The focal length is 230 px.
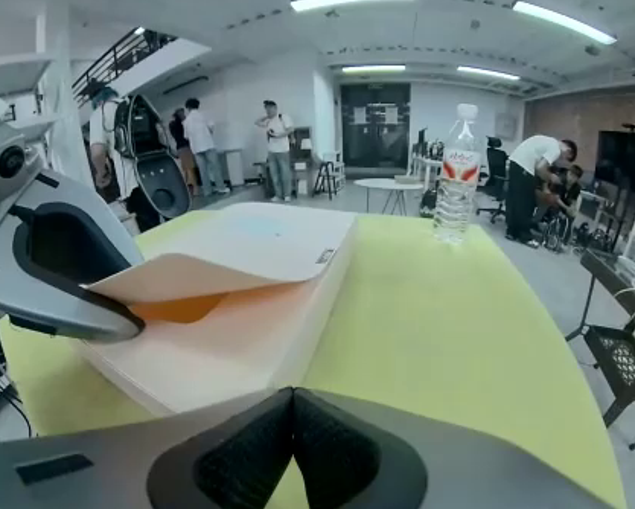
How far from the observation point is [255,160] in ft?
15.122

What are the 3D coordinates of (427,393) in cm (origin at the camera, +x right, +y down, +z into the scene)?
(8.8, 10.6, 15.2)

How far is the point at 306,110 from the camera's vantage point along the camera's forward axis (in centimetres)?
406.1

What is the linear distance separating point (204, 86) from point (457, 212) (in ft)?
18.460

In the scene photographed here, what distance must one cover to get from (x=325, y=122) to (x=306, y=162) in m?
1.206

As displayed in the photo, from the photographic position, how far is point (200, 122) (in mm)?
3303

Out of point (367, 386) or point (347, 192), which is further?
point (347, 192)

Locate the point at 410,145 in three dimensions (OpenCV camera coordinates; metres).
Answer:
(2.330, -2.735, 5.386)

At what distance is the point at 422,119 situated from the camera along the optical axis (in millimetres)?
5030

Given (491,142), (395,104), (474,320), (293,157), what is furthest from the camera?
(395,104)

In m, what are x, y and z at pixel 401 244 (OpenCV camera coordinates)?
(0.148, -0.019, 0.397)

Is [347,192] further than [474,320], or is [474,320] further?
[347,192]

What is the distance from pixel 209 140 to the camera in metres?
3.507

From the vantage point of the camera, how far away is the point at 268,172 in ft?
14.509

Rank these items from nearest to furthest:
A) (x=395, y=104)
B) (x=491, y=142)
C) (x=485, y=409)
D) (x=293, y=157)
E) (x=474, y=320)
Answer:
(x=485, y=409), (x=474, y=320), (x=491, y=142), (x=293, y=157), (x=395, y=104)

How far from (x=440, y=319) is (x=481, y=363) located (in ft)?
0.209

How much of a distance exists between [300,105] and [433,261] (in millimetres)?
4695

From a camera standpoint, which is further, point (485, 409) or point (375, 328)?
point (375, 328)

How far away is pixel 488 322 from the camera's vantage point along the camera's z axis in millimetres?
215

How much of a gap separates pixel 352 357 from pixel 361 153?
6.167m

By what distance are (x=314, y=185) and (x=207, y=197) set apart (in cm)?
202.4

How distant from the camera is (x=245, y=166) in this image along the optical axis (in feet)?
15.394

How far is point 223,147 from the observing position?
4.552 meters
